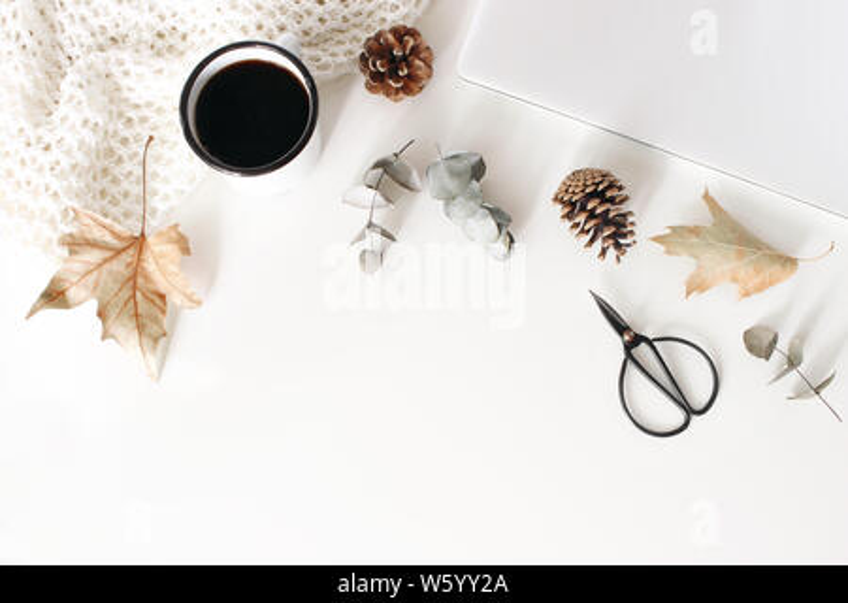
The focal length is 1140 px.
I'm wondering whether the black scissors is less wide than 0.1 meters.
yes
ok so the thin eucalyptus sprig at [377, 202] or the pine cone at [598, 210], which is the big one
thin eucalyptus sprig
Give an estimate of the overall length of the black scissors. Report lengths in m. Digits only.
0.109
